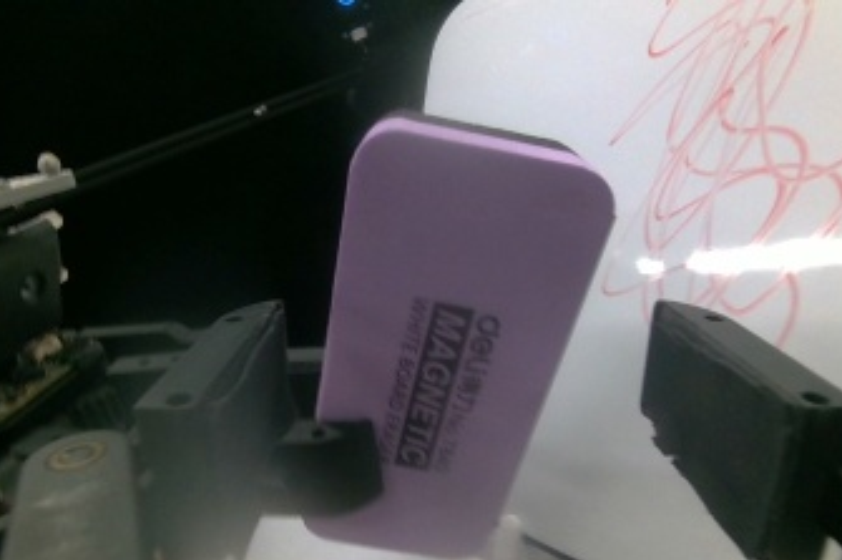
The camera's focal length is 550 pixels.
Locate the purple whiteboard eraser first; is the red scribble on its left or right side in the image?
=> right
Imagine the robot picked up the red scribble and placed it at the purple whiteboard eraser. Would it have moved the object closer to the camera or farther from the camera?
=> closer
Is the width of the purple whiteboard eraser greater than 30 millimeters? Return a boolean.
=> true
